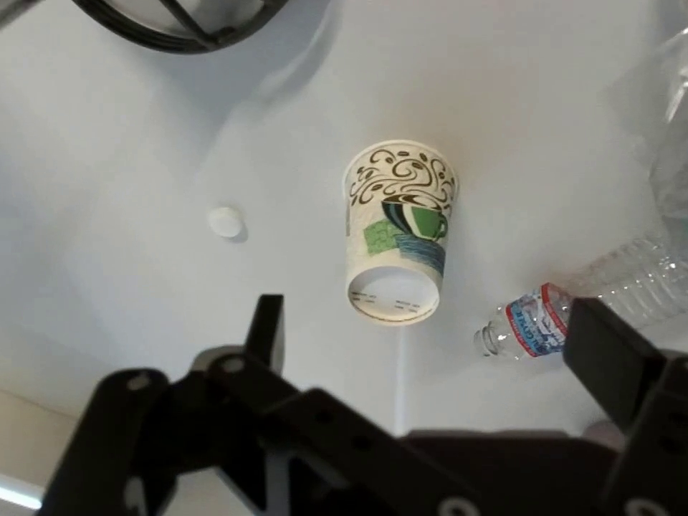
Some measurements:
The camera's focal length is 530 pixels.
Operator: To pick up the whitish paper cup located at (x=398, y=178), how wide is it across in centimetres?
Robot: 6.7
Operator: Tell me how far into the scene the whitish paper cup located at (x=398, y=178) sits, measured from the camera. In centimetres, please.
Robot: 35.8
